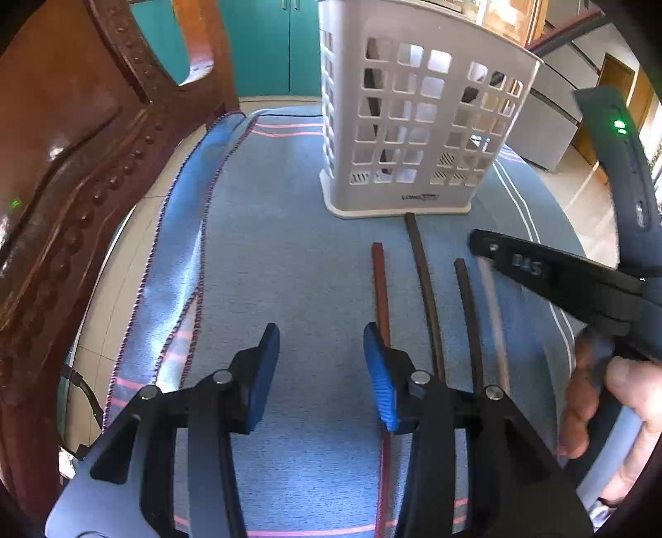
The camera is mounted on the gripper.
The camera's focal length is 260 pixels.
How much distance lies between the spot at (333, 471) and the spot at (319, 465), point to point, in centimetres? Just the number.
=> 0.8
Now find how far the spot at (216, 342) is from the spot at (475, 302). Use centimetres. Just the number.
=> 16.7
What's the depth to the spot at (216, 342), in centimetres? Just the number.
=> 13.0
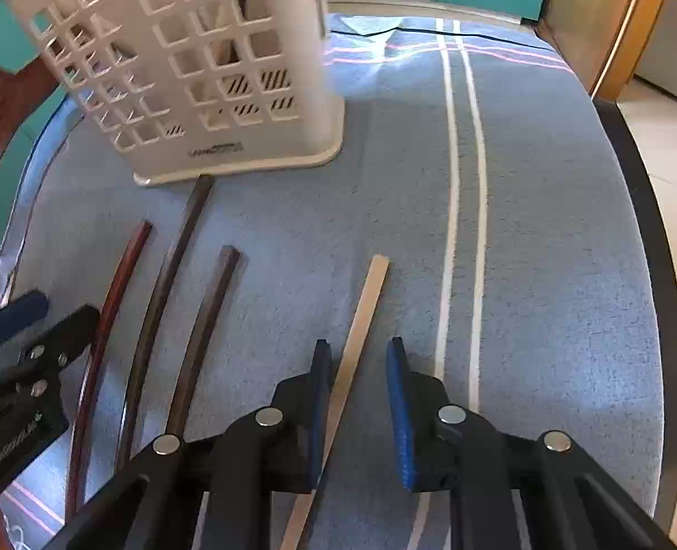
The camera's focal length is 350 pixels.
How much distance lies between the spot at (332, 185) and the spot at (113, 334), point to point, in centimetres? Just the number.
=> 13.3
Now find how far the spot at (136, 45) is from the spot at (281, 135). Use centimetres. Just the number.
=> 8.4
What's the depth to the spot at (101, 425), in centimetres? Just the number.
=> 12.7
